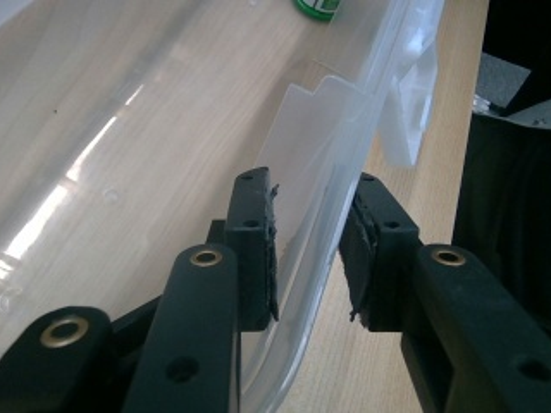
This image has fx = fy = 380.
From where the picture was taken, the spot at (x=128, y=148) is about 18.2 cm away.
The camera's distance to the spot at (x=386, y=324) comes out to 7.8 cm.
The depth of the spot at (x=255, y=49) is 23.1 cm.
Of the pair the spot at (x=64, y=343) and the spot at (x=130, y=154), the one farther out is the spot at (x=130, y=154).
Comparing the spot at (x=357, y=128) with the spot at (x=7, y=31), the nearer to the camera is the spot at (x=357, y=128).
